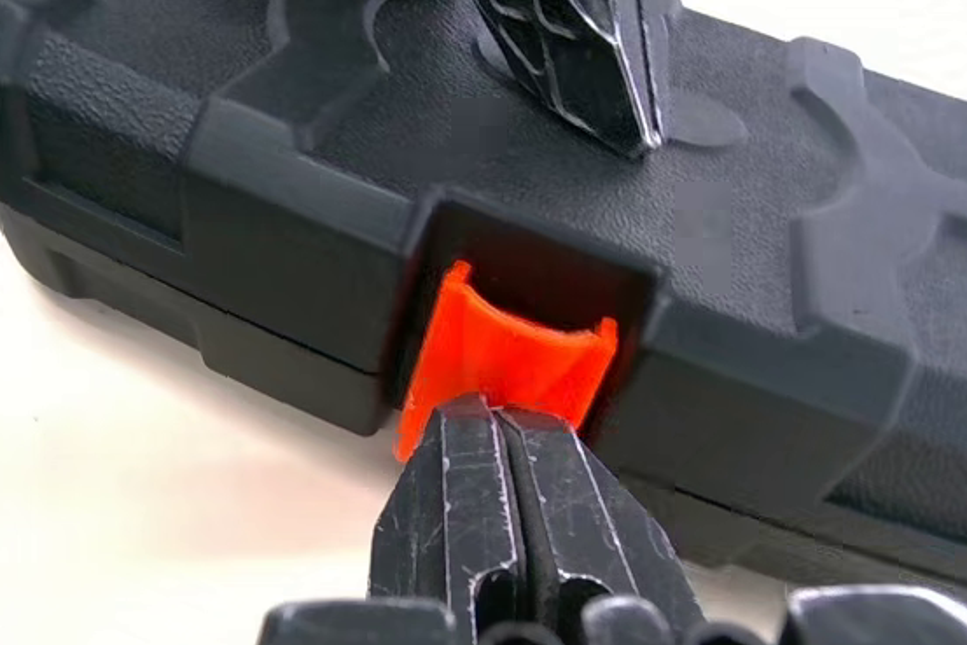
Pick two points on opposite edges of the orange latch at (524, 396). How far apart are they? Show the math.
Physical span ~ 2.7 cm
Endpoints: (420, 355), (582, 419)
Apparent span = sqrt((582 - 420)**2 + (419 - 355)**2) = 174 px
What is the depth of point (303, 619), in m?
0.049
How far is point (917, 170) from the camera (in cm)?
13.7
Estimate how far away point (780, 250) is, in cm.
11.0
